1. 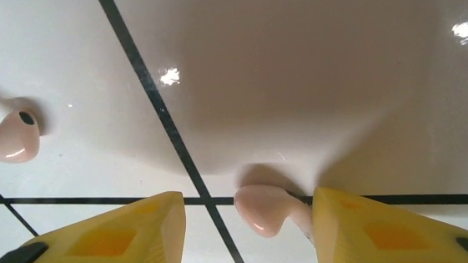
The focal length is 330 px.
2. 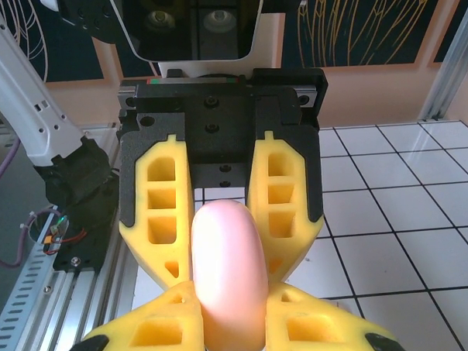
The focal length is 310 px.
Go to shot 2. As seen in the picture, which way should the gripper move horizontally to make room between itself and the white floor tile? left
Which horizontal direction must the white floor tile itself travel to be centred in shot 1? right
